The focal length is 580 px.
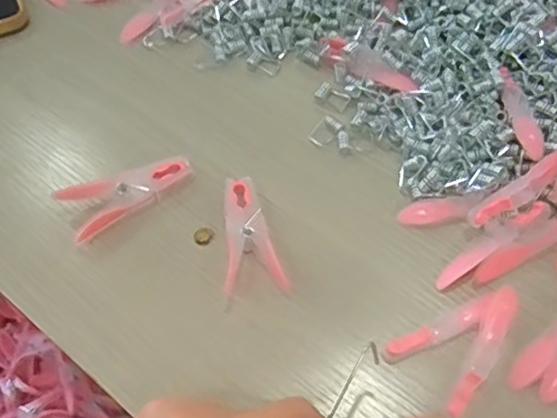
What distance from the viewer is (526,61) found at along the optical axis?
373 mm

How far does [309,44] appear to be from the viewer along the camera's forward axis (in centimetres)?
41.5

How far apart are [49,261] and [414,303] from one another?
0.21 meters

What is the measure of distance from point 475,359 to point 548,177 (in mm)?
120

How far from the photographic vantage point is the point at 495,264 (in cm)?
31.2

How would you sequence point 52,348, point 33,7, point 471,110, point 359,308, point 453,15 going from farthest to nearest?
point 52,348
point 33,7
point 453,15
point 471,110
point 359,308

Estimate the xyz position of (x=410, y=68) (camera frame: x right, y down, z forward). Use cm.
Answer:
(8.8, -9.4, 38.5)

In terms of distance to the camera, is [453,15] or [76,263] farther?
[453,15]

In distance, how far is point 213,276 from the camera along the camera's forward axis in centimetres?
32.7

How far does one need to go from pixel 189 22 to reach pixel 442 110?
19.9 cm

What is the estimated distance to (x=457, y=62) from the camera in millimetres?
388

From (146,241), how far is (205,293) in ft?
0.17

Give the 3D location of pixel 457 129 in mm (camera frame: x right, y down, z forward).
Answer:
(111, -49, 356)

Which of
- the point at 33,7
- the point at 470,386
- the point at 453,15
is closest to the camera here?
the point at 470,386

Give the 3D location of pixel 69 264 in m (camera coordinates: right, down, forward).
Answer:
(-0.120, 0.032, 0.343)

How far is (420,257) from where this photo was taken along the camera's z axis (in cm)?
32.5

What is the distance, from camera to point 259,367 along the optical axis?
0.976 feet

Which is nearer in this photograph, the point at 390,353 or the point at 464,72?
the point at 390,353

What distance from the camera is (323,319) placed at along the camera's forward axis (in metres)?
0.31

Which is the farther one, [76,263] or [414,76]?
[414,76]

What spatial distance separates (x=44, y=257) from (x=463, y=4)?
0.33 metres

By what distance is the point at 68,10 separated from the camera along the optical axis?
0.45 meters

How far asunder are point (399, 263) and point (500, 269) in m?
0.06
